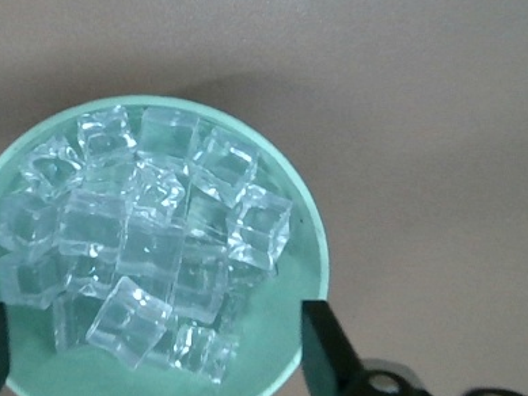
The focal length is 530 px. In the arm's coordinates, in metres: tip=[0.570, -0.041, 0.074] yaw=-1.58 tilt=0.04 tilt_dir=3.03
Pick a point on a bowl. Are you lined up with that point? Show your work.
Bowl: at (23, 392)
Spot straight below the gripper: (161, 255)
Offset right in the picture: about -0.052 m
Offset up in the picture: about -0.045 m
Picture right, in the arm's axes = (cos(yaw), sin(yaw)) = (cos(-1.58), sin(-1.58)) = (-0.009, -1.000)
Picture up, in the arm's axes = (-sin(yaw), cos(yaw)) = (1.000, -0.009)
Move = offset right * picture right + offset up * picture up = -0.052 * (-0.009, -1.000) + (-0.045) * (1.000, -0.009) = (-0.045, 0.052) m
Target = tip + move = (0.570, -0.041) + (-0.045, 0.052) = (0.525, 0.011) m
Length of the move = sqrt((-0.045)^2 + 0.052^2) = 0.069 m
Lined up (within 0.02 m)? 0.069 >= 0.02, so no
